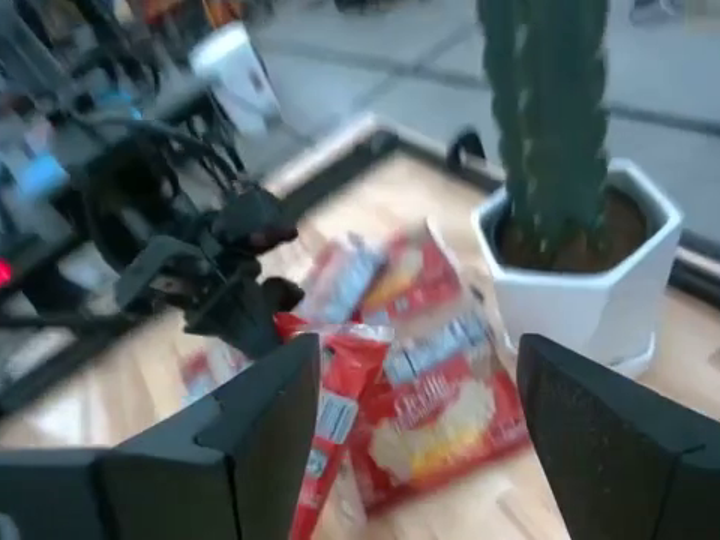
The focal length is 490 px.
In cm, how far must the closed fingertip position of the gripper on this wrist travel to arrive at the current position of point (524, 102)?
19.6

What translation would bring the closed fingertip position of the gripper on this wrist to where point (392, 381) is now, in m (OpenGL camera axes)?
(0.016, -0.086, -0.350)

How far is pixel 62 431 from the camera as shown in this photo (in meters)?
0.64

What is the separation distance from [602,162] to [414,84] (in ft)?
10.04

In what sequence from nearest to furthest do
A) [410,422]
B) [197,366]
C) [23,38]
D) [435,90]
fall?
1. [410,422]
2. [23,38]
3. [197,366]
4. [435,90]

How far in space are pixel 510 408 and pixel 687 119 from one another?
2.12 metres

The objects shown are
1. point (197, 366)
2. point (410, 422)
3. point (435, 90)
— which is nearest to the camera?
point (410, 422)

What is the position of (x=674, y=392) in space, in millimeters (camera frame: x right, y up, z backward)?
(243, -95, -366)

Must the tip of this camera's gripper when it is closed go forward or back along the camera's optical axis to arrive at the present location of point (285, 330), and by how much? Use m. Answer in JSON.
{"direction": "forward", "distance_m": 0.275}

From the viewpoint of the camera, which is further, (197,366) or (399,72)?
(399,72)

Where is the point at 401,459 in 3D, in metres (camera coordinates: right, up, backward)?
(0.035, -0.157, -0.402)

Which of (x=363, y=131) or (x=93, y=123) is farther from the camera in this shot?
(x=363, y=131)

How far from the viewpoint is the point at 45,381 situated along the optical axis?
0.71 metres

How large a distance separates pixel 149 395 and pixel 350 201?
0.39 meters

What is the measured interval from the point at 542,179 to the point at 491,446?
8.37 inches

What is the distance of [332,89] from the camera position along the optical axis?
361.8 cm

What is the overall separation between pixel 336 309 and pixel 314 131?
2.82 metres

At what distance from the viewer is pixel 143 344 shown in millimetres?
708

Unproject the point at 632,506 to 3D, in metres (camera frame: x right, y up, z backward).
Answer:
(0.038, -0.033, -0.066)

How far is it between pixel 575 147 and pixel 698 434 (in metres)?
0.24

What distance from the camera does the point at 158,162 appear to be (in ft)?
1.30

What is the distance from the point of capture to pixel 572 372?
3.26 inches

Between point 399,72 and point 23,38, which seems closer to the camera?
point 23,38

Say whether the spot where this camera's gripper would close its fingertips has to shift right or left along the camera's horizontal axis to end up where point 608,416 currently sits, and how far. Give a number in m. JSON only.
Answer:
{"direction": "right", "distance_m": 0.023}

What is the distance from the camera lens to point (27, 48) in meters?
0.47

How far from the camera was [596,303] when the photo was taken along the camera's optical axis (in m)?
0.31

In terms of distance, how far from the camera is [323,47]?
4.41 metres
